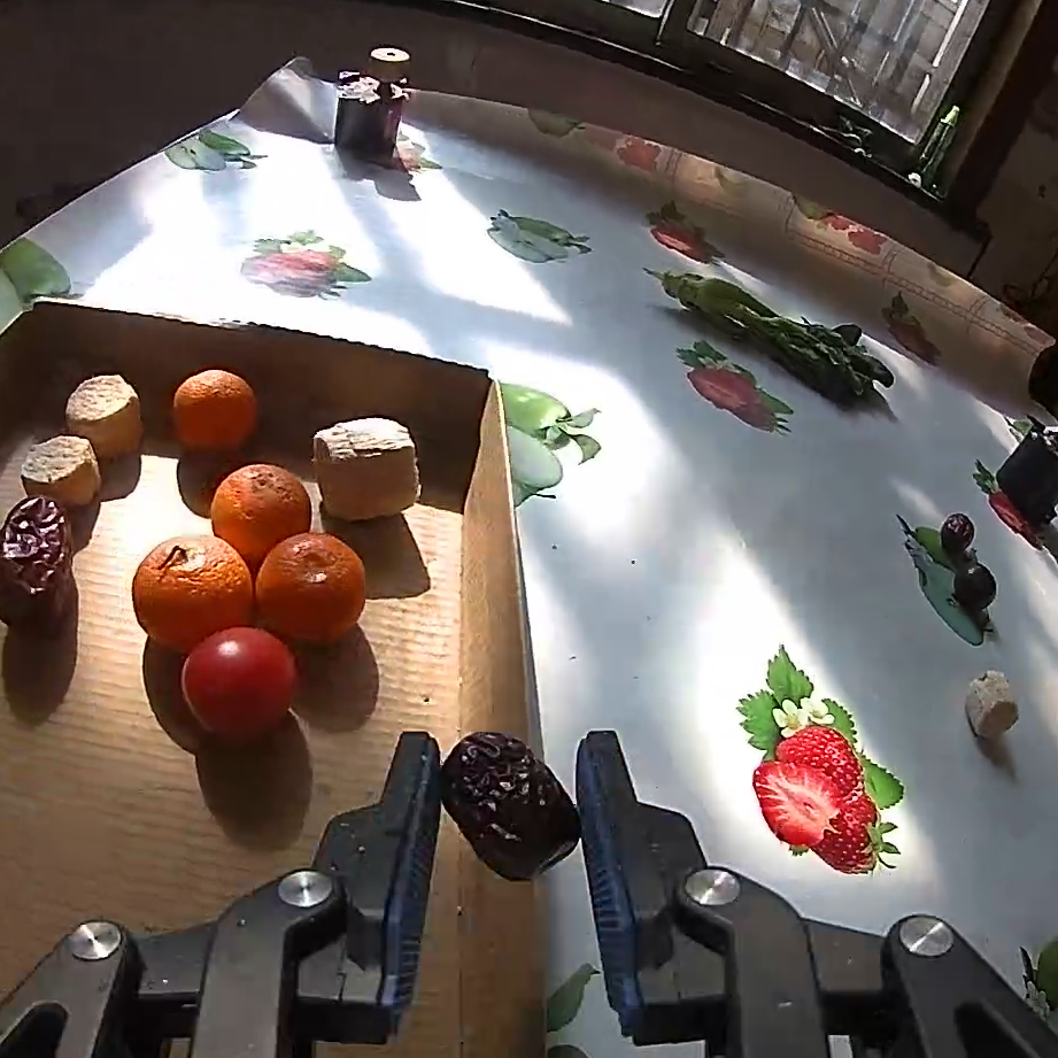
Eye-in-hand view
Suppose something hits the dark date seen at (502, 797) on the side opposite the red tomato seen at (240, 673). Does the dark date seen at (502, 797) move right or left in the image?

left

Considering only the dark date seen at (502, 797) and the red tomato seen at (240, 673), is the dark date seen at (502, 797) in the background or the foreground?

the foreground

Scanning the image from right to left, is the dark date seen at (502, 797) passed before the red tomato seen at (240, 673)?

yes

